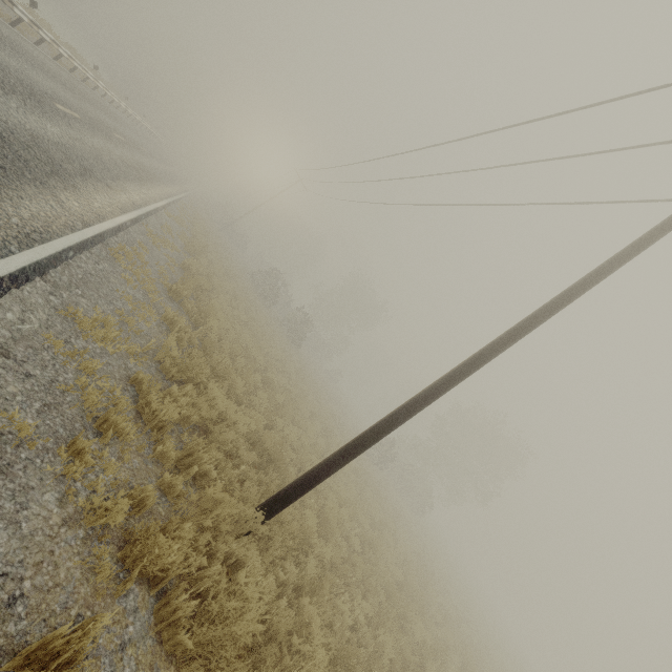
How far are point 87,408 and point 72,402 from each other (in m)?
0.19

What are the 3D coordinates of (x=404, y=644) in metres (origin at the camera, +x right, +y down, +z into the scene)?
(1.57, 7.04, 7.68)

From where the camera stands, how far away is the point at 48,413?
3.62m

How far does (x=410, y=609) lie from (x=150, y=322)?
394 inches

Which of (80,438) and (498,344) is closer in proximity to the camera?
(80,438)

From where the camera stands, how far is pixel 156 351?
6.77m

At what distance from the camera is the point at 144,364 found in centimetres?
600

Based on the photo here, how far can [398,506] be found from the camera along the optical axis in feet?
76.1

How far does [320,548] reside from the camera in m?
7.37

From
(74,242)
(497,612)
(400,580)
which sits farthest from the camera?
(497,612)

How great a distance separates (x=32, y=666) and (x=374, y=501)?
16455mm

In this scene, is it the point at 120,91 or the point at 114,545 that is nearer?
the point at 114,545

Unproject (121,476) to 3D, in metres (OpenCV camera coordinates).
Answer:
(-2.52, 1.65, 3.95)

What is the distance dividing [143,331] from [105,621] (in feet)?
16.9

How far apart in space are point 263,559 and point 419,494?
3040 cm

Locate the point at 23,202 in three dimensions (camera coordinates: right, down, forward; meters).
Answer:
(-5.05, -2.16, 5.43)

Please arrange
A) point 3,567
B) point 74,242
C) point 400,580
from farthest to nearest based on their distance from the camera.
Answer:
point 400,580
point 74,242
point 3,567

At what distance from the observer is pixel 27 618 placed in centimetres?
239

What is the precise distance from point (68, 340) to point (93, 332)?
0.61 metres

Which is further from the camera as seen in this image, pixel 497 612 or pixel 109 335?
pixel 497 612

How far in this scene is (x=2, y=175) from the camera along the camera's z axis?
5.33m

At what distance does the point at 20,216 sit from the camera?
5113 mm
